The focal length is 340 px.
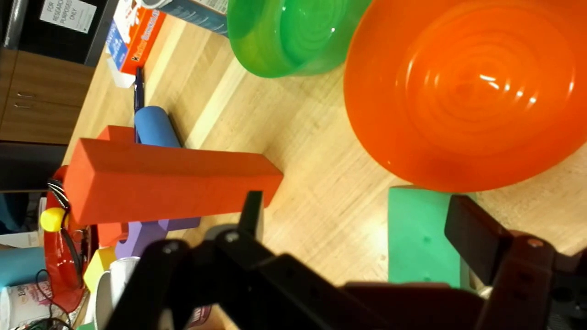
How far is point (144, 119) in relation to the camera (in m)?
0.383

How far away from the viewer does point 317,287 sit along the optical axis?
0.084m

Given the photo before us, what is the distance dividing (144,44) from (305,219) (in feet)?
1.111

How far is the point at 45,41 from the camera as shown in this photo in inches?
96.58

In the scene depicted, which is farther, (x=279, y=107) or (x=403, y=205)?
(x=279, y=107)

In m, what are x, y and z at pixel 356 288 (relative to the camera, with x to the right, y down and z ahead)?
(0.017, 0.034, 0.092)

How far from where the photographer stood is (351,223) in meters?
0.244

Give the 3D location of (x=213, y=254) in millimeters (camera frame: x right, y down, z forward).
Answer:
(-26, 29, 110)

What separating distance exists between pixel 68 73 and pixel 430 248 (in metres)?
3.349

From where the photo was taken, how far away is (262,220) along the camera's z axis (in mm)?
138

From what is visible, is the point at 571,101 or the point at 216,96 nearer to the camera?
the point at 571,101

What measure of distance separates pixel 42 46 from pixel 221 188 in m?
3.008

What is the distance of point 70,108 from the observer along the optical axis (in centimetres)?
306.8

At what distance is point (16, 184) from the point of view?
339.6cm

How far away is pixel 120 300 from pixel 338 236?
0.186 metres

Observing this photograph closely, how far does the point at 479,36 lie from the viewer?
0.187m

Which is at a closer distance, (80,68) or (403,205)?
(403,205)
